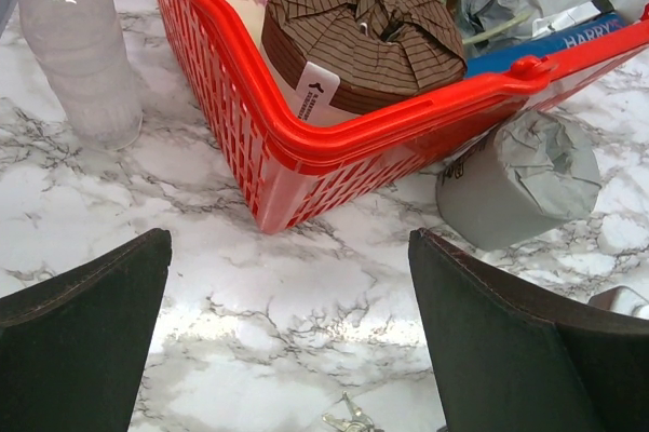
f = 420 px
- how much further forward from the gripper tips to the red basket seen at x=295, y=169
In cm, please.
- approximately 4.5 centimeters
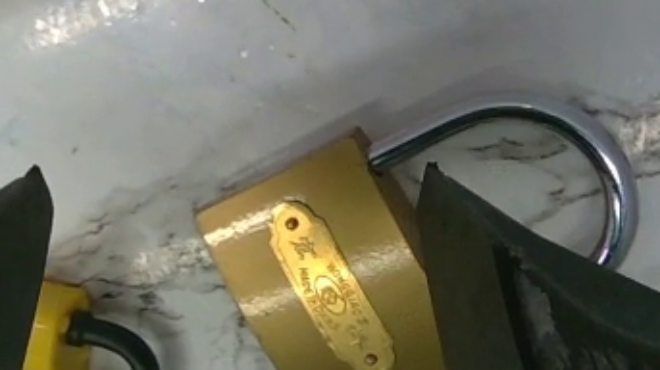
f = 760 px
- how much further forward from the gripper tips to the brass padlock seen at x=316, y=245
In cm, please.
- approximately 1.0 centimeters
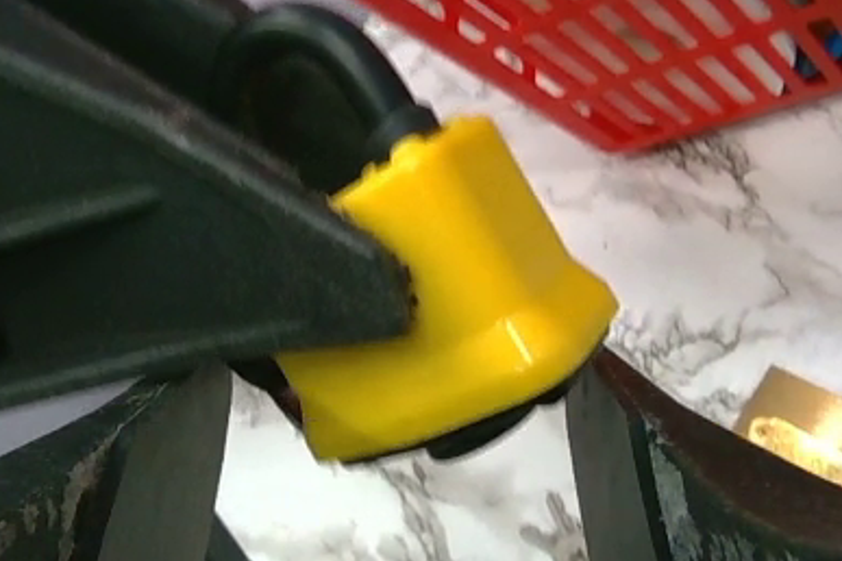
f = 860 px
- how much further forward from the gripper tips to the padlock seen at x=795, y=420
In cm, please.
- approximately 6.4 centimeters
